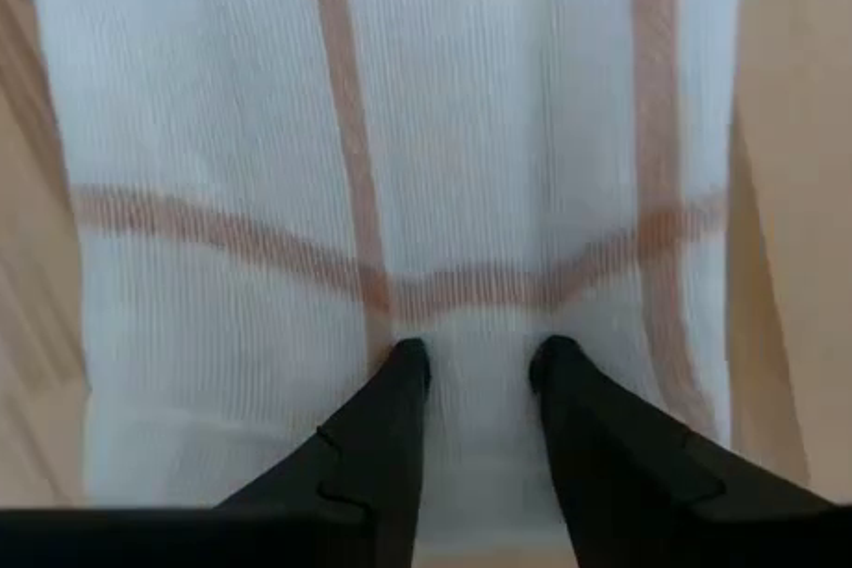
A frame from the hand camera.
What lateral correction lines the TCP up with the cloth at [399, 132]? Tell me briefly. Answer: Probably 16 mm to the left.
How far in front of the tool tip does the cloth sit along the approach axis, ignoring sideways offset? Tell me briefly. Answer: Roughly 9 mm.
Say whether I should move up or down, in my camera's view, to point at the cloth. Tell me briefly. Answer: Up, in the camera frame.
